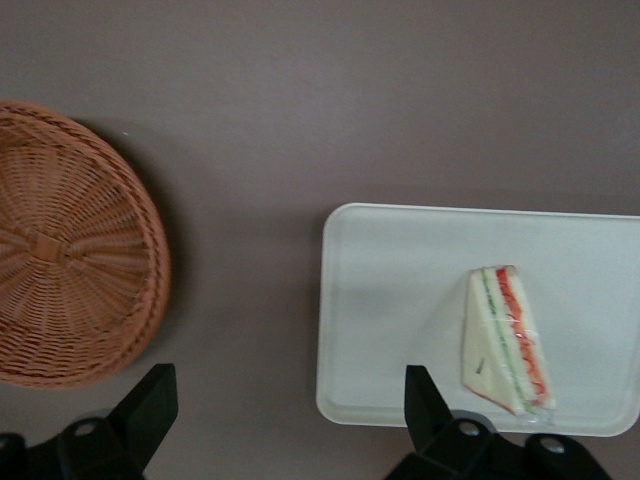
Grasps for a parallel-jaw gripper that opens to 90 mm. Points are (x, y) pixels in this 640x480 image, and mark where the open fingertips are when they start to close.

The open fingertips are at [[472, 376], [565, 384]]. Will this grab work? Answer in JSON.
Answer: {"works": true}

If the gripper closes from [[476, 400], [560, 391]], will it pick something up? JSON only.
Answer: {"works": true}

